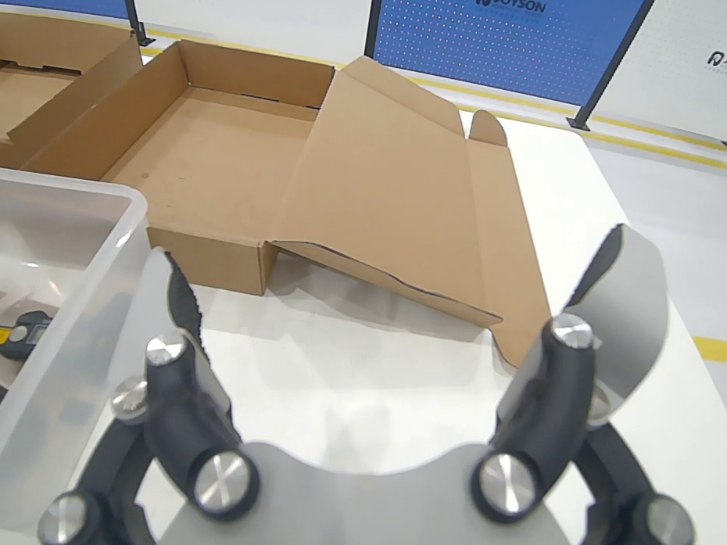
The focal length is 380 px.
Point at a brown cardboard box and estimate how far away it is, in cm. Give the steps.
Pixel: (375, 185)
Edges: (78, 119), (529, 234)
Apparent span = √((529 - 78)² + (234 - 119)²) = 465 px
Physical span ≈ 47.9 cm
Distance from the camera = focal length · physical span / apparent span = 380 · 47.9 / 465 = 39.1 cm
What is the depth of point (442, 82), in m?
2.458
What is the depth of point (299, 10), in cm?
222.5
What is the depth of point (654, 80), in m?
2.244
